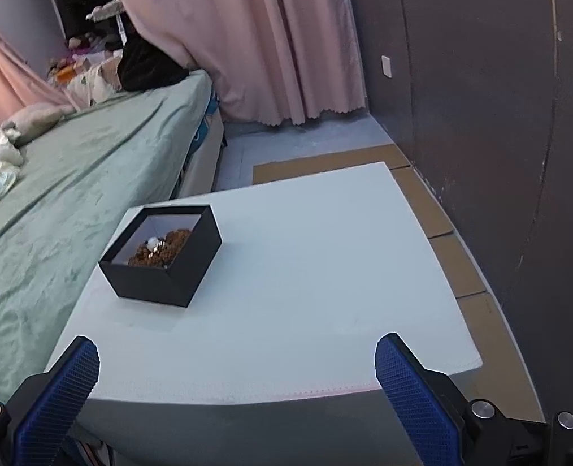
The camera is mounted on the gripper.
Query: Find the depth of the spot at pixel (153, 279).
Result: 351 mm or so.
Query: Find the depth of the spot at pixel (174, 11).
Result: 1409 mm or so.
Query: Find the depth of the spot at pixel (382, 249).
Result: 385 mm or so.
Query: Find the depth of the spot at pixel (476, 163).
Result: 832 mm or so.
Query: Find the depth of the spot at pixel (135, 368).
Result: 303 mm or so.
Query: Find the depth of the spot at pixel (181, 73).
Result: 1520 mm or so.
